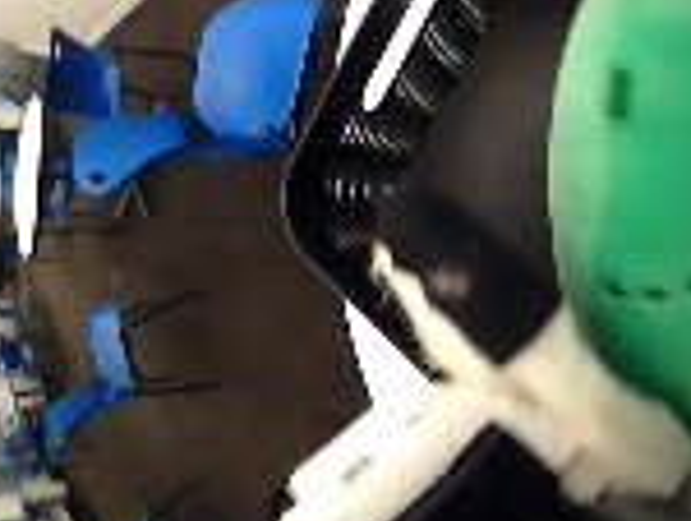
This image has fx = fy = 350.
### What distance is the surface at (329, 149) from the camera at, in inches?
approximately 9.2 in

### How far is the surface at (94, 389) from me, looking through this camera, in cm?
approximately 152.0 cm

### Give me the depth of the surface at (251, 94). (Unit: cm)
approximately 88.8 cm

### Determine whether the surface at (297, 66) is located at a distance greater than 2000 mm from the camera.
no

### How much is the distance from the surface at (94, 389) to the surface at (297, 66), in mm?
approximately 1845 mm

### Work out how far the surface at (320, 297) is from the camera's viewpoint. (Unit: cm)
approximately 144.8 cm

